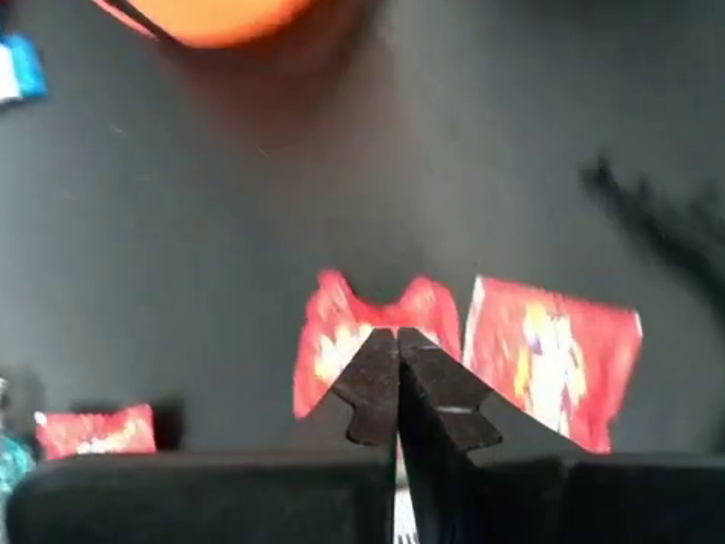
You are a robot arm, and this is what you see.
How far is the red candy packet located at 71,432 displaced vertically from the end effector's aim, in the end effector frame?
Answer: 10.7 centimeters down
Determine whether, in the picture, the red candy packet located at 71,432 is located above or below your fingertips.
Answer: below
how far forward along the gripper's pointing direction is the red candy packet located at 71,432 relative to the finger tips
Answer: around 10.5 centimeters
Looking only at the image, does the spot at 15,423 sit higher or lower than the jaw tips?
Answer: lower
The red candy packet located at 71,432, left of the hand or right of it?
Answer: left
